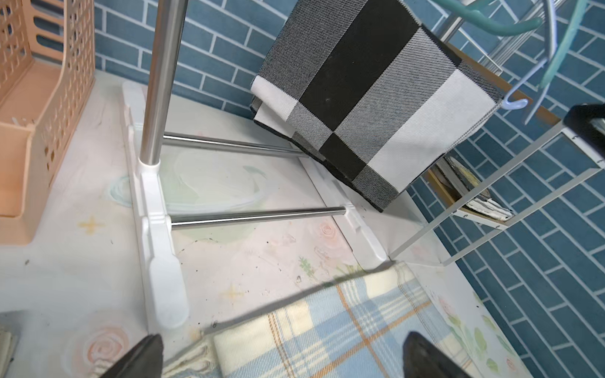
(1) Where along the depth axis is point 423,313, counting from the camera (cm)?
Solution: About 46.7 centimetres from the camera.
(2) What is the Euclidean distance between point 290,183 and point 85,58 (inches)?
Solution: That's roughly 15.2 inches.
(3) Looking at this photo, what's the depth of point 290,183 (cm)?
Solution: Depth: 53.0 centimetres.
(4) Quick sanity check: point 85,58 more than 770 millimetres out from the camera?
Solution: no
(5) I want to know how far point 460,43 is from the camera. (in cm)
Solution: The depth is 68.5 centimetres.
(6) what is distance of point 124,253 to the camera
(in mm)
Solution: Estimated at 270 millimetres.
